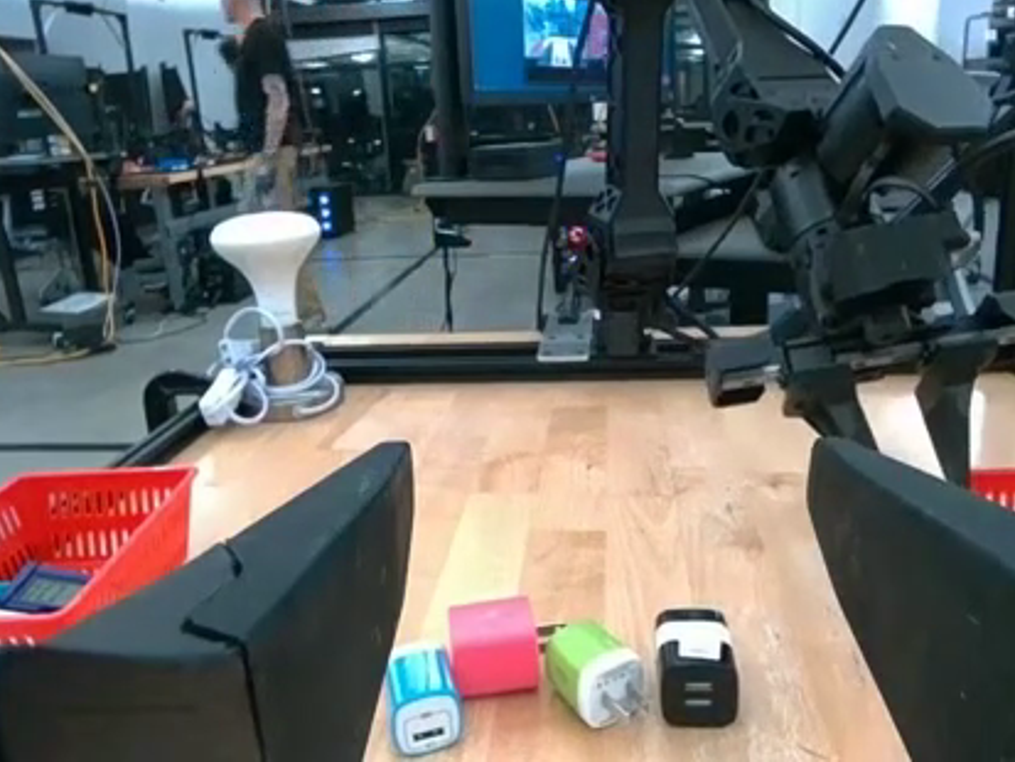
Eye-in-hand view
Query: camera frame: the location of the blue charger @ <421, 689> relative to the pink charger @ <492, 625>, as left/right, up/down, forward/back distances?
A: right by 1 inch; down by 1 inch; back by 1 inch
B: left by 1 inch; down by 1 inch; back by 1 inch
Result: B
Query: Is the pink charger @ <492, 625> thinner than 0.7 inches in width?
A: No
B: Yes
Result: A
